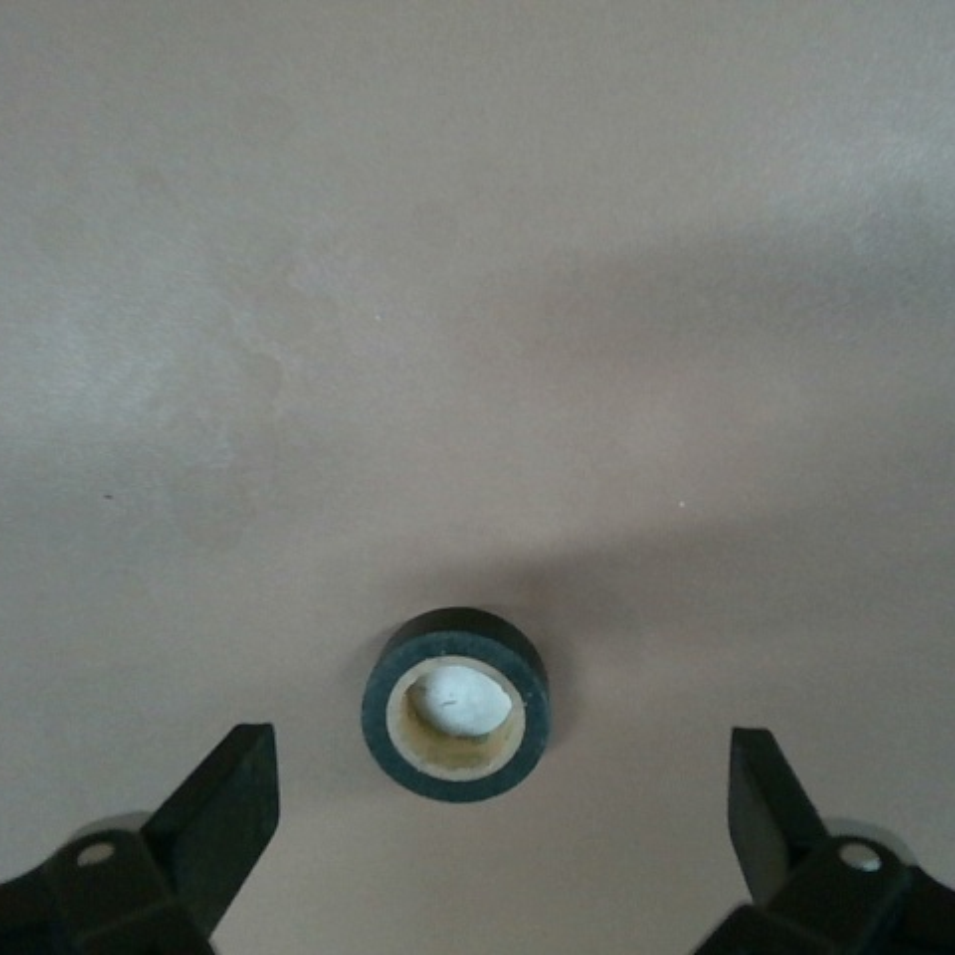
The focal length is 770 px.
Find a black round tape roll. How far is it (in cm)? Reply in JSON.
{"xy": [454, 717], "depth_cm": 23.4}
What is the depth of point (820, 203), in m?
0.205
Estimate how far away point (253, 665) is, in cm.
23.1
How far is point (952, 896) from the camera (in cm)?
10.4
